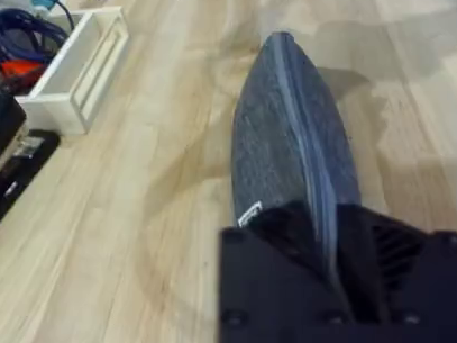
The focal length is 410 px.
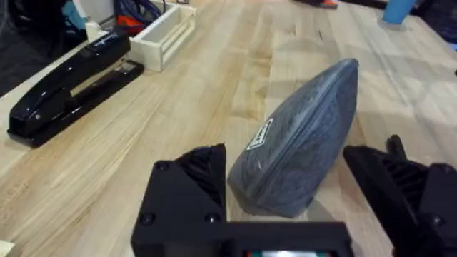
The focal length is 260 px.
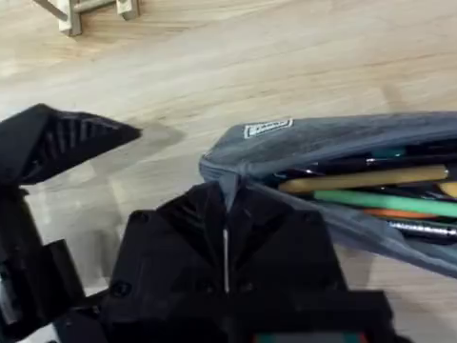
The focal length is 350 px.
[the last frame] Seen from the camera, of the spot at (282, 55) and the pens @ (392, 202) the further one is the spot at (282, 55).
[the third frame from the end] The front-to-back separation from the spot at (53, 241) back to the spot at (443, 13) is 15.4 cm.
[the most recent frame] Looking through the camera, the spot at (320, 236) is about 13.4 cm away.
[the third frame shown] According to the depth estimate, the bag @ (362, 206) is 25.7 cm from the camera.
